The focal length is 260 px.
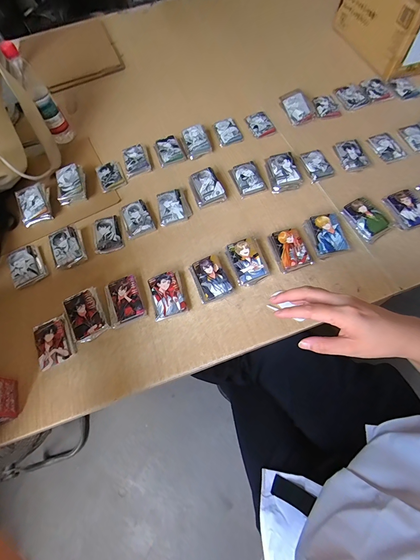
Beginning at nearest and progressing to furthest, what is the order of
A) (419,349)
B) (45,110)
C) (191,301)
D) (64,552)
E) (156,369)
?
(419,349)
(156,369)
(191,301)
(45,110)
(64,552)

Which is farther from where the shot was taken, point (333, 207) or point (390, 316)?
point (333, 207)

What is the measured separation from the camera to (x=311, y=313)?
33.8 centimetres

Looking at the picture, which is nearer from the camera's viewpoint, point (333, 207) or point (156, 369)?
point (156, 369)

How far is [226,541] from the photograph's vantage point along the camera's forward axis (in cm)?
87.6

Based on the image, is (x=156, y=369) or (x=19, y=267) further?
(x=19, y=267)

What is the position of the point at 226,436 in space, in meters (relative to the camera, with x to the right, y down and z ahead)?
(0.063, 0.612, 1.021)

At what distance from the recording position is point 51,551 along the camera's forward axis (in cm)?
83.4

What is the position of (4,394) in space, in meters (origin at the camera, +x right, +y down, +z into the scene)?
(-0.335, 0.187, 0.424)

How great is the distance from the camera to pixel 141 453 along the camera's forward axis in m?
0.989

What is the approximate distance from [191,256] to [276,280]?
185 millimetres

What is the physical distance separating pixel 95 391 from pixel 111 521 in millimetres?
786

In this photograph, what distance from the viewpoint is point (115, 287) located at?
0.515 m

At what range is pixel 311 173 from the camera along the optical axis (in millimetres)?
643

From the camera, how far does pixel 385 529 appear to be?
27.9cm

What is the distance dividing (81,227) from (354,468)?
68.8 cm

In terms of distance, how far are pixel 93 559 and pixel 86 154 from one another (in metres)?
1.242

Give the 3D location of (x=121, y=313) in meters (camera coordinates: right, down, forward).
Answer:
(-0.169, 0.063, 0.496)

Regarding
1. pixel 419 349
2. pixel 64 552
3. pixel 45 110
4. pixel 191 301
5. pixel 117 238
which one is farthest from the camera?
pixel 64 552

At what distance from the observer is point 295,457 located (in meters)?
0.538

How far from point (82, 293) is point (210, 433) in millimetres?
816

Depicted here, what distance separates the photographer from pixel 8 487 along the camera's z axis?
2.940 feet

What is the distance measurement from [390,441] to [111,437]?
0.968 meters
